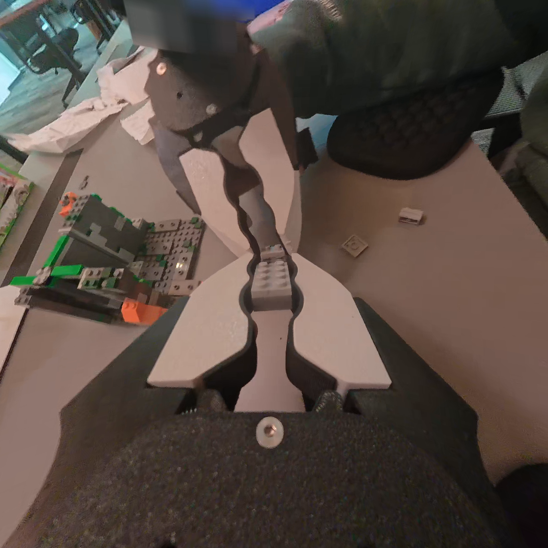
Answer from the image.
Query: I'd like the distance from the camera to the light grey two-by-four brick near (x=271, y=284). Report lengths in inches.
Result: 3.8 inches
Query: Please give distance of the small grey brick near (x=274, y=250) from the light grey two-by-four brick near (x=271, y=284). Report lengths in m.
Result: 0.056 meters
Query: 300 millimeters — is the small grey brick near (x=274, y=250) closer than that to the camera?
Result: Yes
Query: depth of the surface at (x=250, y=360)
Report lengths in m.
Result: 0.074 meters
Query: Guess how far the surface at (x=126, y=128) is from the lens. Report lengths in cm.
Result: 42.5 centimeters
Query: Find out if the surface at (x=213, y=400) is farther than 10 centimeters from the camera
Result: No
